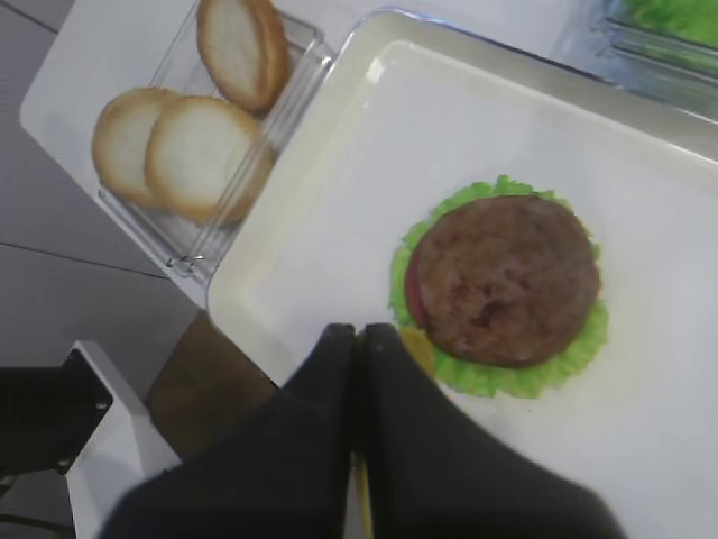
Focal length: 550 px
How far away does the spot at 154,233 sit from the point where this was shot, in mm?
around 414 millimeters
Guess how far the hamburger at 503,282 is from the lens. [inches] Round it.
around 11 inches
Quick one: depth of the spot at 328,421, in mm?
around 77 millimeters
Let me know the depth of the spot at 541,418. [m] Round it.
around 0.29 meters
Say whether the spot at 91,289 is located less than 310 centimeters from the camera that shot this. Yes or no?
yes
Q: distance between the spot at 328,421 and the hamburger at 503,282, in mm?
around 212 millimeters
